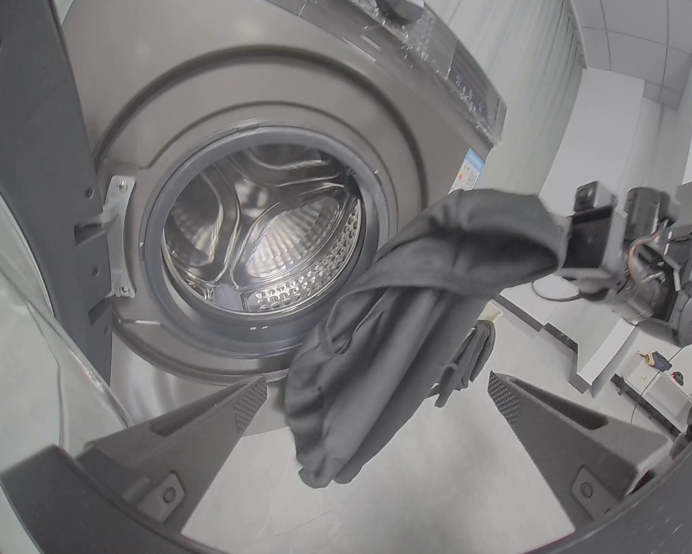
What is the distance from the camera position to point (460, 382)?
2.197 feet

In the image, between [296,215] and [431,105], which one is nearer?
[431,105]

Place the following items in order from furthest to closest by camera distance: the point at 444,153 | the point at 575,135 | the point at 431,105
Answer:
the point at 575,135, the point at 444,153, the point at 431,105

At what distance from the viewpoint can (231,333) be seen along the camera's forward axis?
0.338 metres

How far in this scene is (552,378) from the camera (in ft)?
3.824

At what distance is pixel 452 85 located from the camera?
22.8 cm

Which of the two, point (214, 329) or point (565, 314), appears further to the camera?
point (565, 314)

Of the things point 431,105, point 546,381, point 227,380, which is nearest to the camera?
point 431,105

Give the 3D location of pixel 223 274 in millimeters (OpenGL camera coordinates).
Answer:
(-308, 3, -566)

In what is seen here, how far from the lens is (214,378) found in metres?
0.330

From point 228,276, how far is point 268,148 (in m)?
0.324

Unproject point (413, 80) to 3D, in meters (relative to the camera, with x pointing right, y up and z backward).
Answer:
(0.074, 0.230, -0.214)

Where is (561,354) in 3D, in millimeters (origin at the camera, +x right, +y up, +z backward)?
(1929, -755, -1574)

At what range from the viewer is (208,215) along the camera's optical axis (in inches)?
18.55

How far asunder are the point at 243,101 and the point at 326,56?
0.090 m

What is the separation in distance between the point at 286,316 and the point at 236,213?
10.06 inches

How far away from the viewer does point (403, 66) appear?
199 millimetres

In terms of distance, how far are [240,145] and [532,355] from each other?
2.006m

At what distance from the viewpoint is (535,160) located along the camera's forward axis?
141.1cm

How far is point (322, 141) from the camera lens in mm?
224

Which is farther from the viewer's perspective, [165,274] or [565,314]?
[565,314]

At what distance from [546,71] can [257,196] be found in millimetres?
2112

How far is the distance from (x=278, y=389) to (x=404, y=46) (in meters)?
0.549
